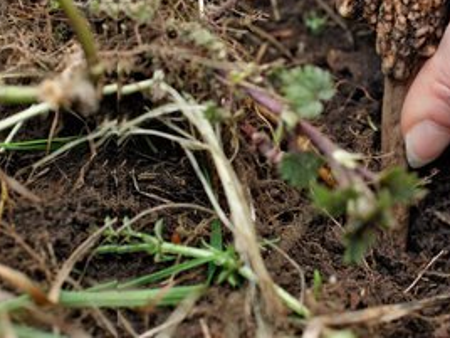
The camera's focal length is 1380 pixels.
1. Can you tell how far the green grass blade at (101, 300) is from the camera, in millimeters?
507 millimeters, roughly.
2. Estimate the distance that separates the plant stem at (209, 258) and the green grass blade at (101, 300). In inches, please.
I get 1.8 inches.
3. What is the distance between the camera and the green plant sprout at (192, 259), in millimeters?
Approximately 539 millimeters.
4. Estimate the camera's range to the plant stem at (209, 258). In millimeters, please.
Close to 529 millimeters.
